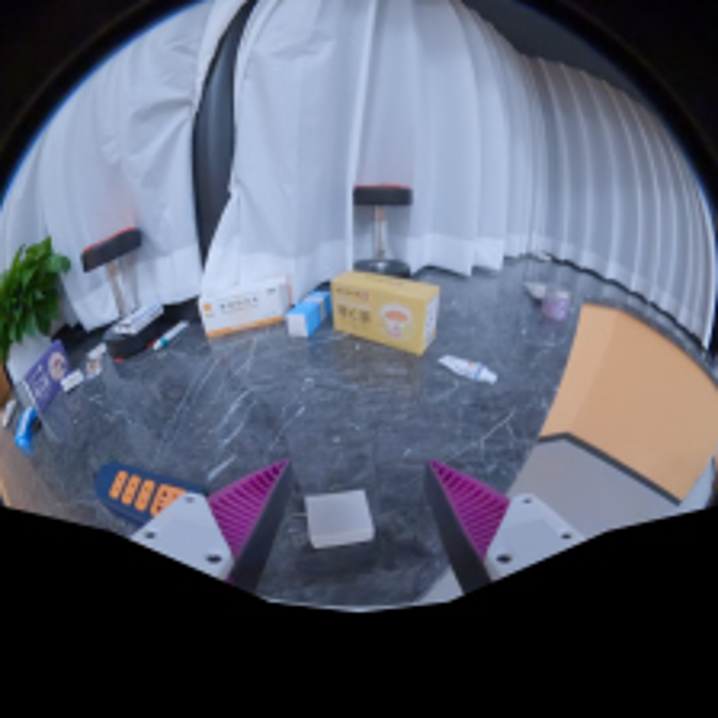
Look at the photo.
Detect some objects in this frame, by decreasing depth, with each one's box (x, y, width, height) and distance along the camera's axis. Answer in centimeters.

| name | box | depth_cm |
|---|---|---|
| black stool | [353, 186, 60, 93] | 55.9 |
| white box | [199, 279, 93, 58] | 53.1 |
| blue white box | [285, 292, 45, 45] | 51.1 |
| yellow cardboard box | [330, 272, 109, 84] | 44.2 |
| white box | [305, 490, 70, 58] | 20.2 |

